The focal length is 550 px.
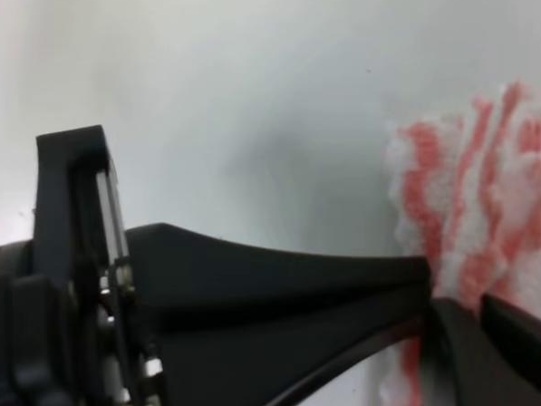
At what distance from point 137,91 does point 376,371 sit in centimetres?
12.5

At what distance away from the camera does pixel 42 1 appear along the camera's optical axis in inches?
8.65

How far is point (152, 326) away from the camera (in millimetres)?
97

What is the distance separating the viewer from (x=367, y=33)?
0.161 metres

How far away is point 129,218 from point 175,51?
0.062 m

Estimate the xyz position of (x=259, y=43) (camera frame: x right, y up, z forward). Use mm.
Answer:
(-3, 50, 177)

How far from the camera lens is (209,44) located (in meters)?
0.185

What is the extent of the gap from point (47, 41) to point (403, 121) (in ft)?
0.477

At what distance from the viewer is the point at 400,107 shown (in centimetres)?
15.7

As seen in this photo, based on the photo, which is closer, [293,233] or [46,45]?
[293,233]

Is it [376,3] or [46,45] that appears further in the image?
[46,45]

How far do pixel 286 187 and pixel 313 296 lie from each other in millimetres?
74

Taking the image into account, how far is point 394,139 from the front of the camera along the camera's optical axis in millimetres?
155

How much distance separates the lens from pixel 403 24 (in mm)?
157

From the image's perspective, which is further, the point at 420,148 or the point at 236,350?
the point at 420,148

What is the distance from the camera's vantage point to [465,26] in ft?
0.491

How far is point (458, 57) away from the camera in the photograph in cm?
15.0

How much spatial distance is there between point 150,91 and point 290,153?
0.195 feet

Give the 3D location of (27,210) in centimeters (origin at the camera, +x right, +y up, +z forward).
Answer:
(-9.9, -0.3, 22.5)

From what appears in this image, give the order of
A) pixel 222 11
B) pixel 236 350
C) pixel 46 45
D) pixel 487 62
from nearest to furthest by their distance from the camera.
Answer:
pixel 236 350
pixel 487 62
pixel 222 11
pixel 46 45

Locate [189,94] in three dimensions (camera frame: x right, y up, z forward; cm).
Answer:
(-2.8, 3.7, 18.9)

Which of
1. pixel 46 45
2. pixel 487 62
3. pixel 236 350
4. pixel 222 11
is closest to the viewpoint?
pixel 236 350

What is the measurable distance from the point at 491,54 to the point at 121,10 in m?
0.128
